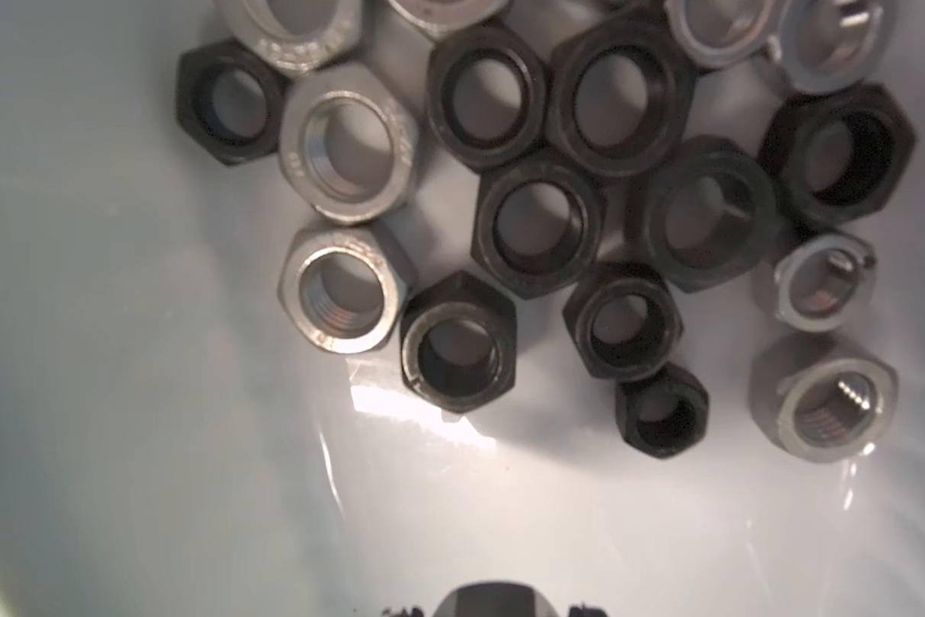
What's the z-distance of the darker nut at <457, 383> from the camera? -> Close to 0.110 m.
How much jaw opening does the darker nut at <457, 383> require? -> Best guess: 0.023 m.
